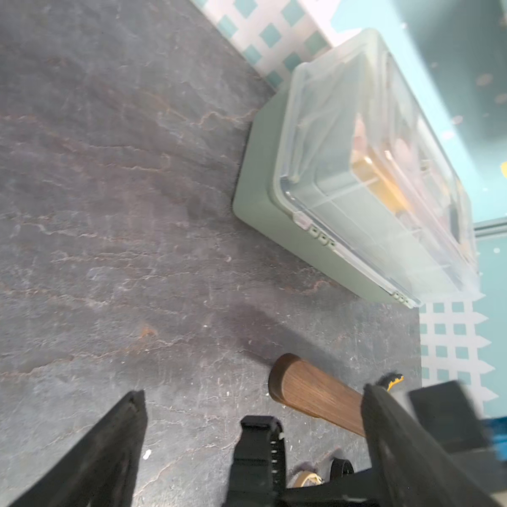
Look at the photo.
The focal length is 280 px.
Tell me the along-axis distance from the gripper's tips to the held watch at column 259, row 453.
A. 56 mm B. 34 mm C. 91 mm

A.

